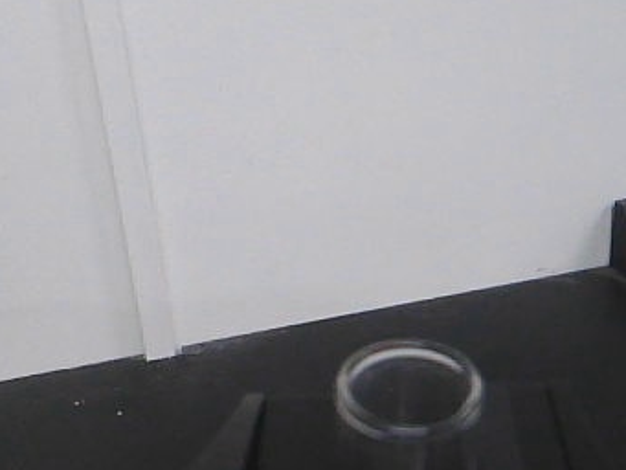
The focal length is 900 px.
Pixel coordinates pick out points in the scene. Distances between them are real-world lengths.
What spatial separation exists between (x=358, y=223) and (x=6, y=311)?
29.4 centimetres

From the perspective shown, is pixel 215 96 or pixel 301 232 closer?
pixel 215 96

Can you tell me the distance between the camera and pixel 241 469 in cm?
10.0

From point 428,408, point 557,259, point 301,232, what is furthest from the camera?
point 557,259

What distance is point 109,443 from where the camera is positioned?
0.68m

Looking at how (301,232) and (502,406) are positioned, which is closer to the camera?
(502,406)

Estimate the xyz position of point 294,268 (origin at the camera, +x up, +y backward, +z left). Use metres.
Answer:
(-0.030, -0.798, 0.016)

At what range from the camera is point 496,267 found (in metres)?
0.84

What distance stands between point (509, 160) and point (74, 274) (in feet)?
1.26

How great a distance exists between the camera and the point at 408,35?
74.4cm

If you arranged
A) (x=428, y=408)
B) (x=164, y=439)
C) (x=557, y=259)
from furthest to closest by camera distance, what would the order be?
(x=557, y=259) > (x=164, y=439) > (x=428, y=408)

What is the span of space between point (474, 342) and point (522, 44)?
0.26 m

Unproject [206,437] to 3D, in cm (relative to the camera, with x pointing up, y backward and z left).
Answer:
(-14.7, -66.9, 7.6)

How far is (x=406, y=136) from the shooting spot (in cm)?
77.6

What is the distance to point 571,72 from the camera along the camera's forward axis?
0.79 metres

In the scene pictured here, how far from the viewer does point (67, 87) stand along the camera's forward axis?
0.70 meters

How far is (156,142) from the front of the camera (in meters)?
0.73

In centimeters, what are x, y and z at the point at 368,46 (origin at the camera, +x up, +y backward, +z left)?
(15.4, -74.0, -4.5)

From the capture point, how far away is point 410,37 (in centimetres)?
74.4

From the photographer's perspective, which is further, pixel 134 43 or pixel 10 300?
pixel 10 300

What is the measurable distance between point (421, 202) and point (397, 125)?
76 millimetres

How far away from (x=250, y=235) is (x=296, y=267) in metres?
0.05

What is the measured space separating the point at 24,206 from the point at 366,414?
0.67 m
